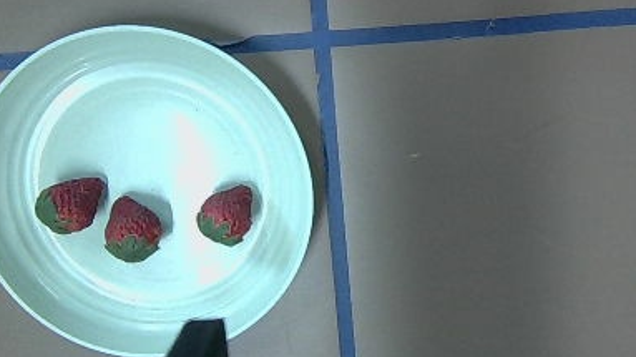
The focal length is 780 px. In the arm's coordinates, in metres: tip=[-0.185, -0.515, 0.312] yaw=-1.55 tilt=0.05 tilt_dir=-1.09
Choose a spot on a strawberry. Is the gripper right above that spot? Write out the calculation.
Strawberry: pixel (67, 208)
Where the gripper would land: (413, 118)
Gap right in the picture ≈ -0.196 m
Gap up in the picture ≈ -0.044 m
Picture right, in the arm's axes = (cos(yaw), sin(yaw)) = (cos(-1.55), sin(-1.55)) = (0.021, -1.000)
Picture up, in the arm's axes = (-sin(yaw), cos(yaw)) = (1.000, 0.021)
Move = gap right × picture right + gap up × picture up = -0.196 × (0.021, -1.000) + (-0.044) × (1.000, 0.021) = (-0.048, 0.195) m
Target = tip + move = (-0.185, -0.515) + (-0.048, 0.195) = (-0.233, -0.320) m
Distance to move = √((-0.048)² + 0.195²) = 0.201 m
Lined up (within 0.02 m)? 0.201 ≥ 0.02, so no
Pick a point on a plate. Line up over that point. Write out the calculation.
Plate: pixel (145, 108)
Where the gripper would land: (413, 118)
Gap right in the picture ≈ -0.156 m
Gap up in the picture ≈ 0.009 m
Picture right, in the arm's axes = (cos(yaw), sin(yaw)) = (cos(-1.55), sin(-1.55)) = (0.021, -1.000)
Picture up, in the arm's axes = (-sin(yaw), cos(yaw)) = (1.000, 0.021)
Move = gap right × picture right + gap up × picture up = -0.156 × (0.021, -1.000) + 0.009 × (1.000, 0.021) = (0.006, 0.156) m
Target = tip + move = (-0.185, -0.515) + (0.006, 0.156) = (-0.179, -0.359) m
Distance to move = √(0.006² + 0.156²) = 0.156 m
Lined up before moving (within 0.02 m)? 0.156 ≥ 0.02, so no
